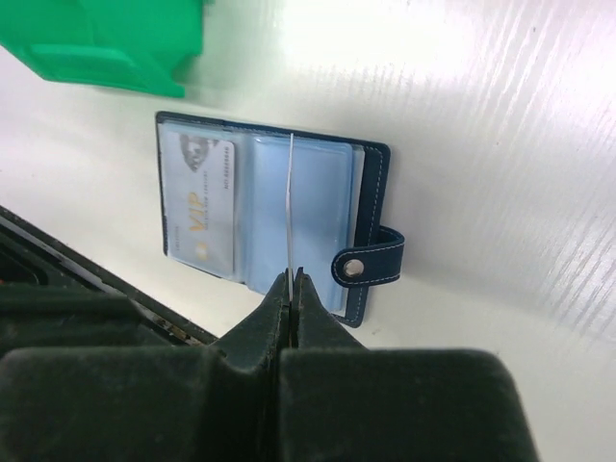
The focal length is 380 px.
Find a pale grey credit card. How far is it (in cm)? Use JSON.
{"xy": [197, 164], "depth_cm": 23.1}
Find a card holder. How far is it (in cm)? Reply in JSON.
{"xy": [221, 167], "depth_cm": 22.3}
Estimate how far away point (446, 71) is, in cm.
16.5
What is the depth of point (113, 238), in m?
0.309
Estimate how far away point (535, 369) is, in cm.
18.0
